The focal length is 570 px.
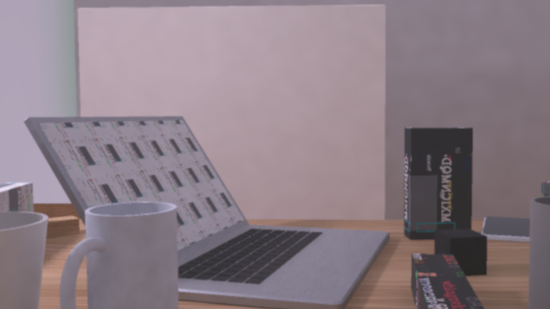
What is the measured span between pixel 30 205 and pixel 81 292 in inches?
11.73

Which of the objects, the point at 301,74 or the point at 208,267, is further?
the point at 301,74

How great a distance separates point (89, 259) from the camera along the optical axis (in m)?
0.435

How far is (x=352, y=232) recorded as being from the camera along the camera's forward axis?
835mm

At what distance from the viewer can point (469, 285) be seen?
1.581 ft

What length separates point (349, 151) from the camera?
5.408ft

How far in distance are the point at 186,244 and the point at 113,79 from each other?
42.75 inches

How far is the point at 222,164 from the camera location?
1686 mm

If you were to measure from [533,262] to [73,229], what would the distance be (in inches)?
26.85

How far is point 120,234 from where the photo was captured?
0.421 m

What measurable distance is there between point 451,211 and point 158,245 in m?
0.526

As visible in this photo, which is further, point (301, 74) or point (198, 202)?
point (301, 74)

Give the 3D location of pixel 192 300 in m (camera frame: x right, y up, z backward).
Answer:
(-0.081, -0.144, -0.572)

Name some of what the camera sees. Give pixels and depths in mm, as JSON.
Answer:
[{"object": "phone", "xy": [507, 228], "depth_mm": 860}, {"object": "laptop", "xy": [204, 215], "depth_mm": 810}]

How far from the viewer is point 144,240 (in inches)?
16.73

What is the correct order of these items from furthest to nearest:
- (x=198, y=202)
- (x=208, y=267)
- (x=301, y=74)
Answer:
(x=301, y=74) → (x=198, y=202) → (x=208, y=267)

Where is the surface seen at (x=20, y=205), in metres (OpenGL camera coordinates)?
(-0.354, -0.071, -0.822)

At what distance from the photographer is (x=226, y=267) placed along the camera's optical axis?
0.651 metres
